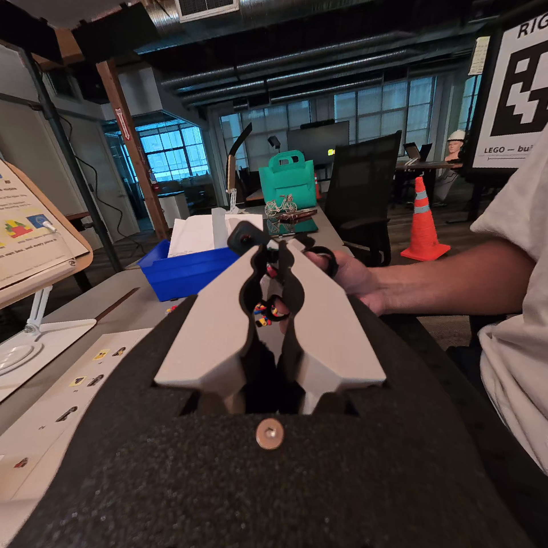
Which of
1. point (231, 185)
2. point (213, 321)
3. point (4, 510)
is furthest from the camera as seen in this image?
point (231, 185)

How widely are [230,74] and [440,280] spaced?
6062 millimetres

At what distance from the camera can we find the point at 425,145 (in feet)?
14.806

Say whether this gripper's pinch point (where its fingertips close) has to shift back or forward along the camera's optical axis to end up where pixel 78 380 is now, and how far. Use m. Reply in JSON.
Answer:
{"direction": "forward", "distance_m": 0.179}

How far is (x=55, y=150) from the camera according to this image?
383.3 cm

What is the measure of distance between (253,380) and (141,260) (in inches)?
14.69

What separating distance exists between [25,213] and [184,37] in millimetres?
3786

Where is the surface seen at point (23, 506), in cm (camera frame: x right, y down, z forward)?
(-19.3, 17.9, 17.7)

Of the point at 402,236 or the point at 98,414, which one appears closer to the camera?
the point at 98,414

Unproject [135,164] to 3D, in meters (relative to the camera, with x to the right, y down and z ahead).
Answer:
(-2.343, -1.859, 3.895)

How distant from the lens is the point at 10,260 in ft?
1.157

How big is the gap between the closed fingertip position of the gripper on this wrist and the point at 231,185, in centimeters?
156.8

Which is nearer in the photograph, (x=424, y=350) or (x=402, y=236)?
(x=424, y=350)

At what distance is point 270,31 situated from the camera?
13.347ft

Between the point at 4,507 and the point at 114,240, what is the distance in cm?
576.0

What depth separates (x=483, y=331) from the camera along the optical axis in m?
0.313

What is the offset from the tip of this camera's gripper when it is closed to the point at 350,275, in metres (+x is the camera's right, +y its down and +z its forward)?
(0.087, 0.017, 0.108)

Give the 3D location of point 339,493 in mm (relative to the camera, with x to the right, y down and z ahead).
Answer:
(12, 40, 42)

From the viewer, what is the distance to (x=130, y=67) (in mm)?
4448

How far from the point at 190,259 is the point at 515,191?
520 millimetres

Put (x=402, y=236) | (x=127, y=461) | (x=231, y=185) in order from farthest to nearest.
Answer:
(x=402, y=236)
(x=231, y=185)
(x=127, y=461)

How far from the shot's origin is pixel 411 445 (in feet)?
0.159

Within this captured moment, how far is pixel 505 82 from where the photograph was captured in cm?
49.6

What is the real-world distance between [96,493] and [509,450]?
263 millimetres

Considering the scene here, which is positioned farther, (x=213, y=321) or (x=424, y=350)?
(x=424, y=350)

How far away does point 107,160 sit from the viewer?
4.919m

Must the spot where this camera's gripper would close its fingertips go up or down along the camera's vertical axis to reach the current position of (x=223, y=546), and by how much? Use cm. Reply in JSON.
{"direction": "down", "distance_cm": 5.8}
